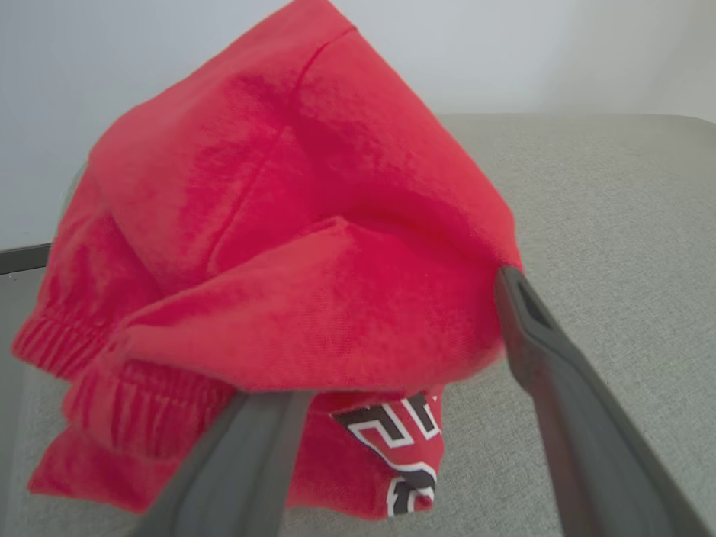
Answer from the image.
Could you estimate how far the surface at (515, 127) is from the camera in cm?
43.6 cm
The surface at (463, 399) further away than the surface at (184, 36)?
no
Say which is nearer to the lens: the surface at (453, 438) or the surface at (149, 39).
the surface at (453, 438)
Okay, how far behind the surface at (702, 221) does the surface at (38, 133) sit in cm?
22.5 cm
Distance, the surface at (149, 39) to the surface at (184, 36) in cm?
4.3 cm
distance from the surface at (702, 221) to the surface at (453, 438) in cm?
35.9 cm
